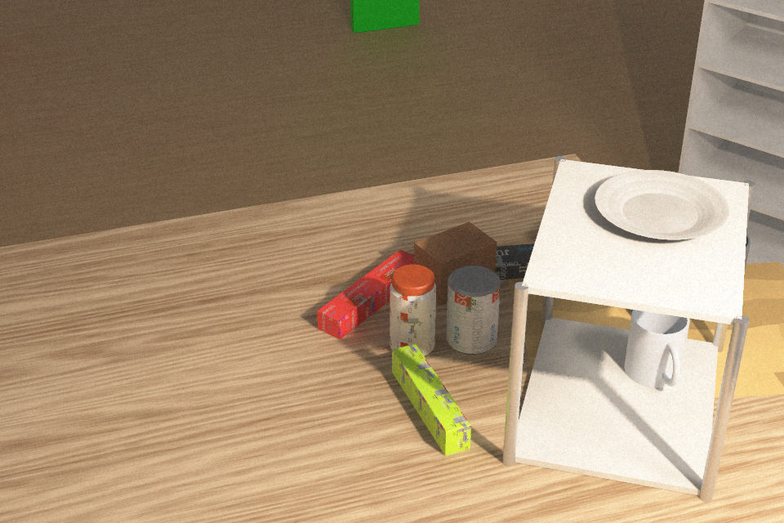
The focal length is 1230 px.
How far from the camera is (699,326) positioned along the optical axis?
182.5 centimetres

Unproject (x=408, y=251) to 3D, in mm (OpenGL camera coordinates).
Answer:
(27, 16, -1991)

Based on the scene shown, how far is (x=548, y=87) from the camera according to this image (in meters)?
4.266

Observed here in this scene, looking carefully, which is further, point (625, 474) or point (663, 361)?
point (663, 361)

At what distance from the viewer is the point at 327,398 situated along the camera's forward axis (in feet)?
5.559

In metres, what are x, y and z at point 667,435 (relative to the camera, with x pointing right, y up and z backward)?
(0.361, -0.229, -1.616)

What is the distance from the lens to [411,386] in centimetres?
167.1

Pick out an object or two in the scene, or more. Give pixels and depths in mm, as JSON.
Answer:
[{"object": "can", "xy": [473, 310], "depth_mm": 1723}]

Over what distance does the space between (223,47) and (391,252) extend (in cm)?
273.0

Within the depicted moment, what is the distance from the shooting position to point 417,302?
1.703m

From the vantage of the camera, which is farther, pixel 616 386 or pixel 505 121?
pixel 505 121

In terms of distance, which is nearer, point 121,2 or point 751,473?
point 751,473

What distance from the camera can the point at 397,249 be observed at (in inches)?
78.55

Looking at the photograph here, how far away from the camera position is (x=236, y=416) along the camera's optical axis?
1664 mm

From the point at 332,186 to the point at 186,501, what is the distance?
225.0cm

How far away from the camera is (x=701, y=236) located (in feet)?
4.985

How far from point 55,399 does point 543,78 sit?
9.617 ft

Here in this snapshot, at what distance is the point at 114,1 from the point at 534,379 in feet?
11.936
